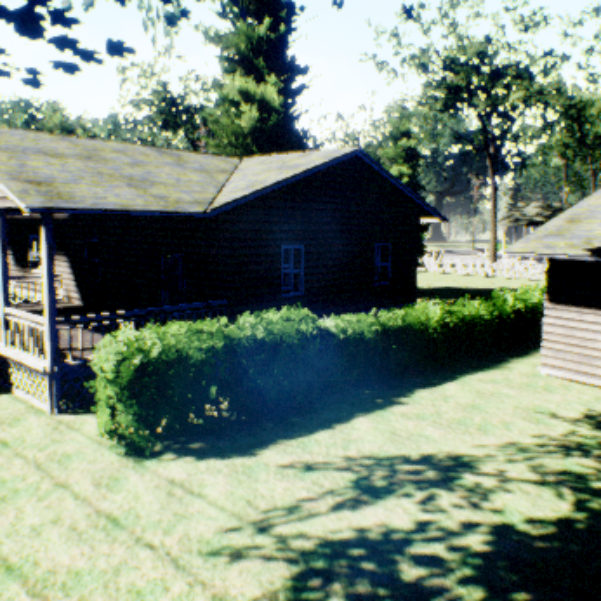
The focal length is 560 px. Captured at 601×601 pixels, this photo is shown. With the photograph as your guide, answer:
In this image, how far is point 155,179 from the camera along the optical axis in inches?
598

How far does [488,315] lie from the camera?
17892 millimetres

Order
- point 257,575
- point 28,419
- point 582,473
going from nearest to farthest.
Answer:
point 257,575, point 582,473, point 28,419

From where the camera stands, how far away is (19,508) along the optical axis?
8274 millimetres

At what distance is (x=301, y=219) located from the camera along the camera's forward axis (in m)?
17.4

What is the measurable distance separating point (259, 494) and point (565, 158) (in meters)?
78.4

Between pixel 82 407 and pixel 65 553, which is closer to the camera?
pixel 65 553

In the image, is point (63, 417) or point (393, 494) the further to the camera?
point (63, 417)

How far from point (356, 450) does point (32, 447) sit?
6.11 meters

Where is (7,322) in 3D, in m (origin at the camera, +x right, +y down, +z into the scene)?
(-7.17, 0.52, 13.60)

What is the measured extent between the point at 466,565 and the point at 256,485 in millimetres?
3483

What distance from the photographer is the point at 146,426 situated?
10288mm

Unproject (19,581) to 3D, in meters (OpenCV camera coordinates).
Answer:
(-3.32, 3.31, 6.62)

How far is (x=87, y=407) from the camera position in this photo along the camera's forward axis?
1275 cm

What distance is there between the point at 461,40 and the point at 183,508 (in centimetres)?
4028

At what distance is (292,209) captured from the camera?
55.9ft

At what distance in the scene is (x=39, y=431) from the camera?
36.9 ft

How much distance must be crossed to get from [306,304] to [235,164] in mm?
6378

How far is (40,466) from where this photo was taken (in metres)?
9.68

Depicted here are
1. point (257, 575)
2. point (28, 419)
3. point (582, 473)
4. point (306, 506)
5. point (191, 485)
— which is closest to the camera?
point (257, 575)

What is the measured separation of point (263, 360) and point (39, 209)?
5.43 m

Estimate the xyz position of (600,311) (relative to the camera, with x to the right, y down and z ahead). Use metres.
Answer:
(7.98, 0.29, 14.85)

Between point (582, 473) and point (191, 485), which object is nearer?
point (191, 485)
